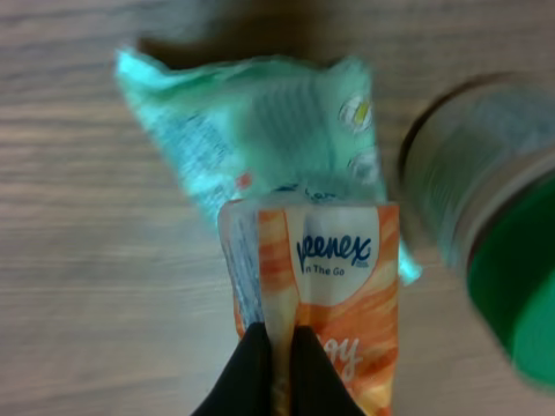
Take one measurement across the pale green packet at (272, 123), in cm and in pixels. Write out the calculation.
Physical size ≈ 6.8 cm
Edge pixels: (153, 139), (371, 111)
Apparent size = √((371 - 153)² + (139 - 111)²) = 220 px
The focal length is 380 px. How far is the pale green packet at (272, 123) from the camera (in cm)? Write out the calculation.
Depth = focal length × physical size / apparent size = 380 × 6.8 / 220 = 11.7 cm
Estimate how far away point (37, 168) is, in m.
0.147
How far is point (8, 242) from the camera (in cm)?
16.5
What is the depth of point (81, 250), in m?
0.170
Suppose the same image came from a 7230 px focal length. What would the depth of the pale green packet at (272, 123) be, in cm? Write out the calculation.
Depth = focal length × physical size / apparent size = 7230 × 6.8 / 220 = 223.5 cm
